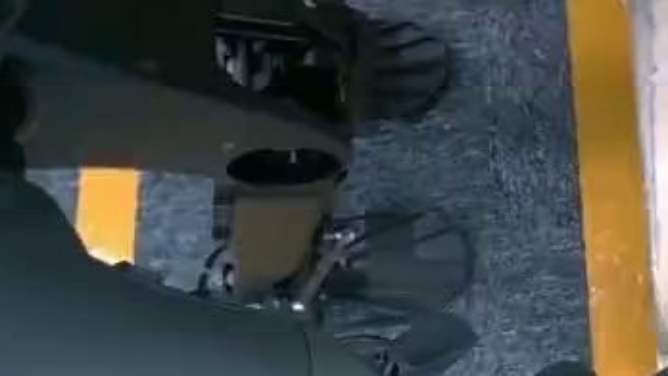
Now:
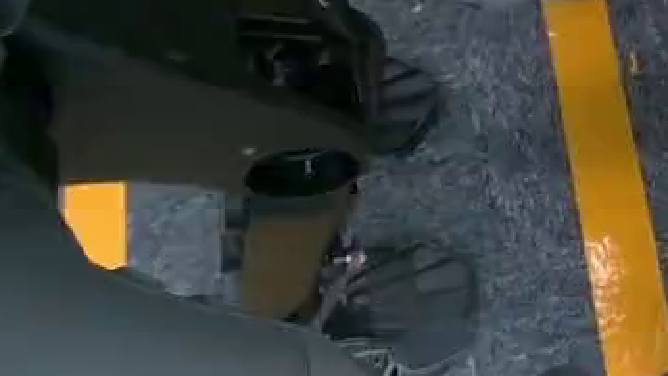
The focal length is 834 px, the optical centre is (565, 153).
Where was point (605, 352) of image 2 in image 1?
[593, 333]
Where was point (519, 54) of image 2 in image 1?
[536, 28]
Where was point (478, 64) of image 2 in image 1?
[495, 34]
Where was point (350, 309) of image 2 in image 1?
[347, 274]
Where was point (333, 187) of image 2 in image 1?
[317, 176]
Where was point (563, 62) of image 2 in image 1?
[579, 40]
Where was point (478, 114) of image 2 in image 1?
[491, 86]
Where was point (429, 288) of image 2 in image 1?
[426, 257]
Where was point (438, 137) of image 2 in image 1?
[449, 105]
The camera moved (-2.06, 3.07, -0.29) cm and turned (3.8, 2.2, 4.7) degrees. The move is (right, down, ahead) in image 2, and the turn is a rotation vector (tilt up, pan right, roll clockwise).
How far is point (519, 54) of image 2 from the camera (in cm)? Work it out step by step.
In image 1: (536, 28)
Lens distortion: small
Corrected for the turn = (536, 28) rotated by (-3.8, -2.2, -4.7) degrees = (496, 88)
Parallax in y = 88 - 54 = 34 px
Pixels from centre = 88 - 153 = -65 px
Depth = (focal length * move down - pixels from centre * move ahead) / parallax = (834 * 3.07 - (-65) * (-0.29)) / 34 = (2560.38 - 18.85) / 34 = 2541.53 / 34 = 74.8 cm
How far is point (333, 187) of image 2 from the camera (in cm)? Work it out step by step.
In image 1: (317, 176)
Lens distortion: small
Corrected for the turn = (317, 176) rotated by (-3.8, -2.2, -4.7) degrees = (286, 254)
Parallax in y = 254 - 187 = 67 px
Pixels from centre = 254 - 153 = 101 px
Depth = (focal length * move down - pixels from centre * move ahead) / parallax = (834 * 3.07 - 101 * (-0.29)) / 67 = (2560.38 - (-29.29)) / 67 = 2589.67 / 67 = 38.7 cm
